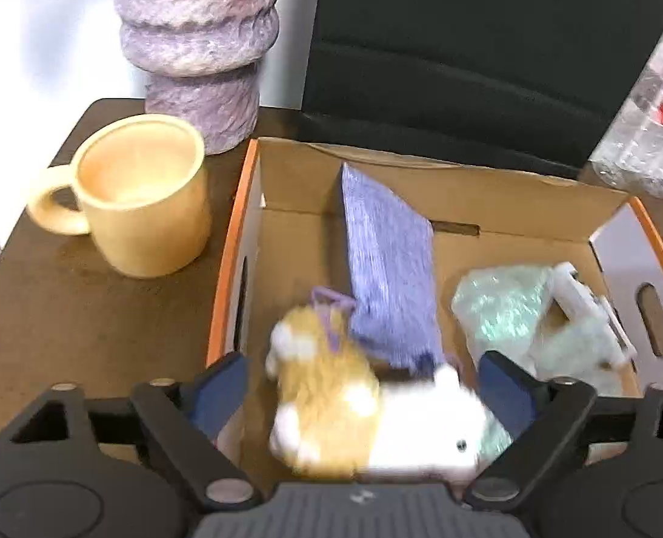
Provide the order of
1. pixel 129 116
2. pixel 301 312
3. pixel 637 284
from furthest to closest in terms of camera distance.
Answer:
pixel 129 116 → pixel 637 284 → pixel 301 312

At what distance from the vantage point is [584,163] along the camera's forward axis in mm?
341

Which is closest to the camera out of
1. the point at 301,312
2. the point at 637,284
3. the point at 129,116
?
the point at 301,312

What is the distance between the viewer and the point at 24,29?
1.197 ft

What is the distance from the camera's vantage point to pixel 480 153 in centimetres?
34.8

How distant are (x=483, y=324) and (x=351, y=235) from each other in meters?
0.104

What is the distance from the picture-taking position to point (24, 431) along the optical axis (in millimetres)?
73

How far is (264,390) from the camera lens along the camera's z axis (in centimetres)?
26.8

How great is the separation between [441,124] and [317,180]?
106 millimetres

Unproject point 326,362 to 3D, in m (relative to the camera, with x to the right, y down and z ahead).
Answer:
(-0.003, 0.047, 0.228)

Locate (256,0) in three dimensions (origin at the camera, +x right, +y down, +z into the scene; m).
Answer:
(-0.056, -0.188, 0.276)

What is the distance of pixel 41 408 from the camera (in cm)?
7.9

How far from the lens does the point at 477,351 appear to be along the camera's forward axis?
280 mm

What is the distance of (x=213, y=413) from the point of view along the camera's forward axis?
0.113m

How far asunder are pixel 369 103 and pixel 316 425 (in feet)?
0.766

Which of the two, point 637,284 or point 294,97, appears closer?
point 637,284

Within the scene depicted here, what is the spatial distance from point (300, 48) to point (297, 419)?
33.4 cm

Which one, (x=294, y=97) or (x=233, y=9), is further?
(x=294, y=97)

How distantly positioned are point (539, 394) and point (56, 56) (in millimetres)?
536

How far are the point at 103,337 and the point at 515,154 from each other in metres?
0.342

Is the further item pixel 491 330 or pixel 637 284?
pixel 637 284

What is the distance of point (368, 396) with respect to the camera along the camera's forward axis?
22.0 centimetres

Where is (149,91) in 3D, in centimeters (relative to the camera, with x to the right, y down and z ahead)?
(-15.7, -14.8, 34.3)
